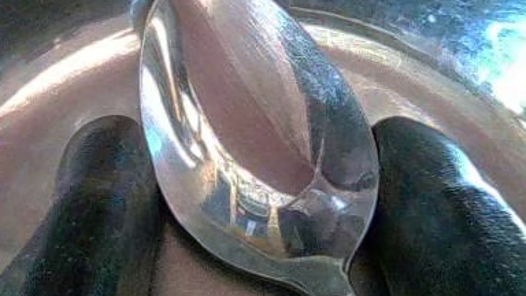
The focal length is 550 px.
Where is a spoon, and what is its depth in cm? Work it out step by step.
Location: (265, 155)
Opposite edges: (201, 244), (375, 195)
Size in pixels = √((375 - 201)² + (244 - 195)²) = 181 px
Actual size ≈ 3.0 cm
Depth = focal length · actual size / size in pixels = 550 · 3.0 / 181 = 9.1 cm
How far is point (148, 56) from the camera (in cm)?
11.1
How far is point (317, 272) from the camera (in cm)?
8.8
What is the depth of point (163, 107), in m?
0.10
